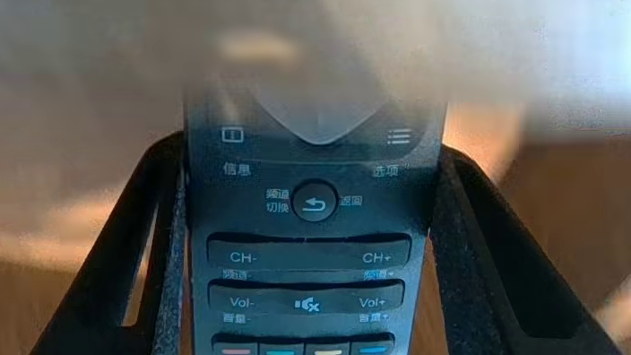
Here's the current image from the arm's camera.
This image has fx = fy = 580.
**Is the spot at pixel (x=460, y=223) more remote from the camera than the spot at pixel (x=190, y=2)? Write 1 for yes and 0 for no.**
0

**Verify: the spot at pixel (x=226, y=299) has smaller depth from the camera than the spot at pixel (x=133, y=125). Write 1 for yes and 0 for no.**
1

**What distance is the spot at pixel (x=410, y=136) from the camera at (cm)? Tell me briefly.**
Close to 11.7 cm.

**What distance separates the spot at pixel (x=584, y=200) from the camera (cm)? Tell me briefly.**
It's about 19.2 cm away.

**I'd like the distance from the camera to the spot at pixel (x=30, y=276). I need it in cm. Tell me briefly.**
It's roughly 20.0 cm from the lens.

